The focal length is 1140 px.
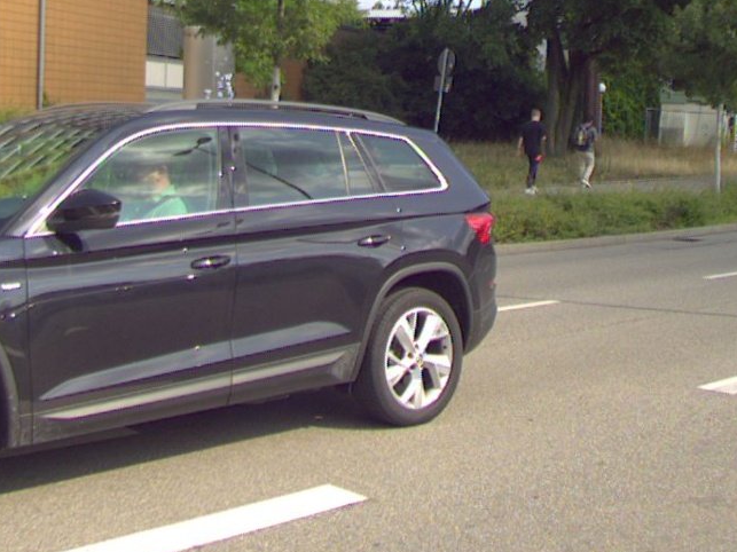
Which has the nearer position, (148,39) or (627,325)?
(627,325)

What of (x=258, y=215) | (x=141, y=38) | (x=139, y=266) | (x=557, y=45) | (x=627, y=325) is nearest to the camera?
(x=139, y=266)

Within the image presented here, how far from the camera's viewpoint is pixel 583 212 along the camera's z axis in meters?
17.7

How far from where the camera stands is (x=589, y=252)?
15.6m

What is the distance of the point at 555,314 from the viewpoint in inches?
396

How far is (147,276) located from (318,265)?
1.02 m

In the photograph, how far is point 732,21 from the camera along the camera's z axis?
2143 cm

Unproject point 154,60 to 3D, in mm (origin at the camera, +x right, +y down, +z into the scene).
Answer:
(-6043, -5820, 31307)

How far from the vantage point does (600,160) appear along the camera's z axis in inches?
1322

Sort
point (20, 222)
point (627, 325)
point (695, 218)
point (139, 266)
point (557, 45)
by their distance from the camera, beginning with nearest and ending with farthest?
point (20, 222)
point (139, 266)
point (627, 325)
point (695, 218)
point (557, 45)

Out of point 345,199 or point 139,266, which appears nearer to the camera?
point 139,266

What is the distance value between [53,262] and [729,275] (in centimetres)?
1008

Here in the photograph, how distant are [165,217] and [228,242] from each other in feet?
1.09

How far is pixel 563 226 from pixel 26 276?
13.3 meters

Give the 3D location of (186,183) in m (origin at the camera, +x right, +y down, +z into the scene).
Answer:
(-0.89, -0.43, 5.47)

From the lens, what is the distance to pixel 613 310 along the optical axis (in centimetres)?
1039

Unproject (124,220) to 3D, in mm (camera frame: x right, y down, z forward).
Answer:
(-1022, -222, 4706)

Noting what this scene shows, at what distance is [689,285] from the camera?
1220cm

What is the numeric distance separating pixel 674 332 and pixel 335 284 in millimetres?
4411

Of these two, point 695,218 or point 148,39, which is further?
point 148,39

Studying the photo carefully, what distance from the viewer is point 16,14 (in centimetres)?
2510

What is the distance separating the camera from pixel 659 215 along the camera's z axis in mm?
19181

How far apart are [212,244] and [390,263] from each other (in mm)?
1086
